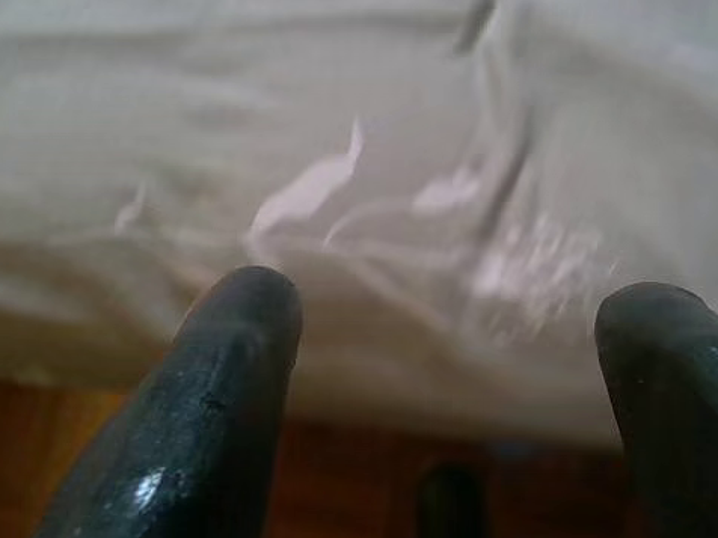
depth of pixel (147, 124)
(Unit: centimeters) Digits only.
25.8

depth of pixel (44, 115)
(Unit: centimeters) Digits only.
26.7

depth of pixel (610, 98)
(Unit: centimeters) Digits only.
22.9

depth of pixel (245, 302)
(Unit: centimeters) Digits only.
8.6

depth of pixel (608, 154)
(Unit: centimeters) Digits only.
22.5

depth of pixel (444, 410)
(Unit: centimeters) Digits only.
25.3

